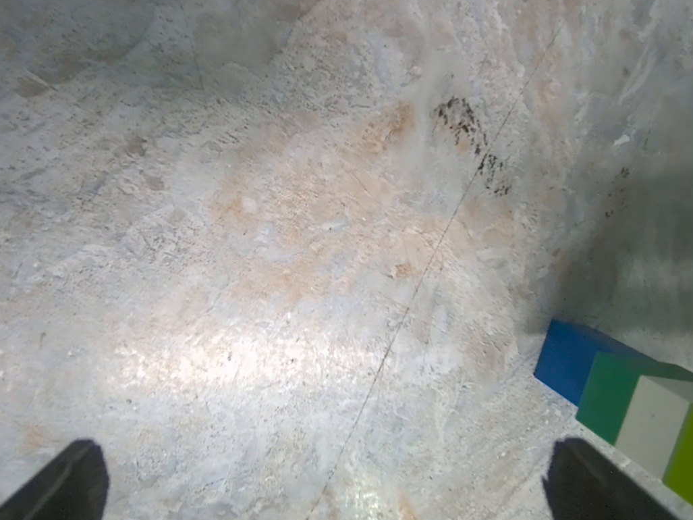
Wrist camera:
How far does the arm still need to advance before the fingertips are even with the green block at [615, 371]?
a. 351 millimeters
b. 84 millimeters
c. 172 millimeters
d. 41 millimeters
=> b
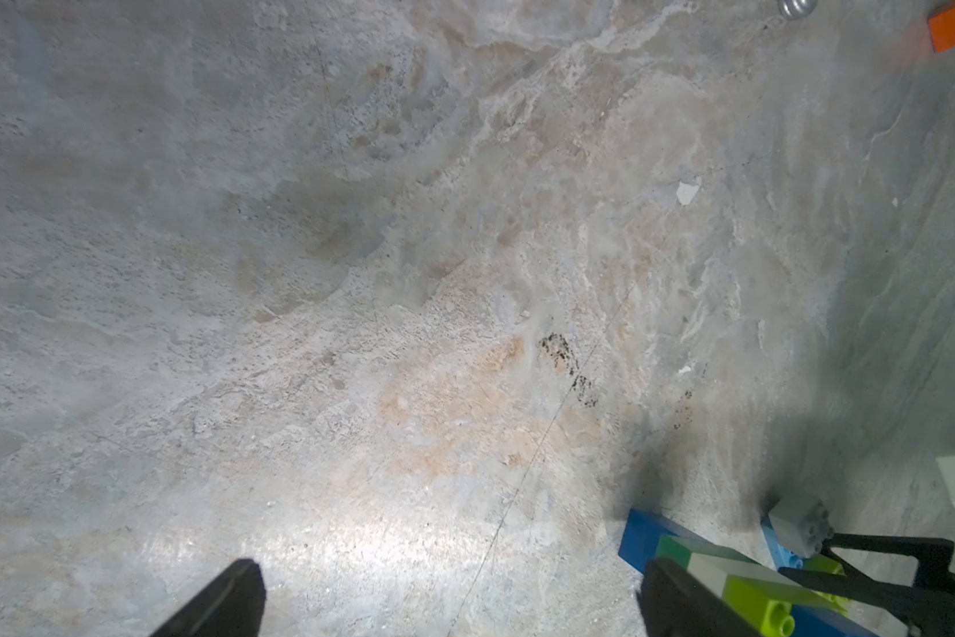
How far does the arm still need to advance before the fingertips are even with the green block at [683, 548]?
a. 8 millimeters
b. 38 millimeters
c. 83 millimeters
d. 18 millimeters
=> c
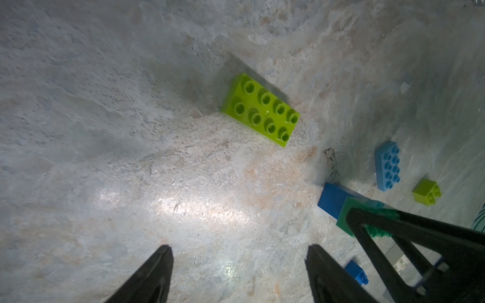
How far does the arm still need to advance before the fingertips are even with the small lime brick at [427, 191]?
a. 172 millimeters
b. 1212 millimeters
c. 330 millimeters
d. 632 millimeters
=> a
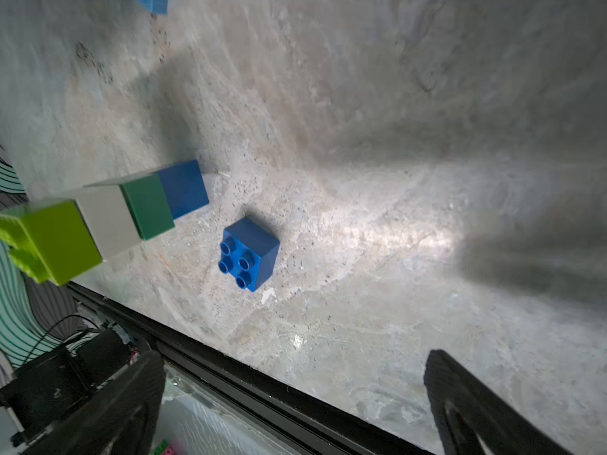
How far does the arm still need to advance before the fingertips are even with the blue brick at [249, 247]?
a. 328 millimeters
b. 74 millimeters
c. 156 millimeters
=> b
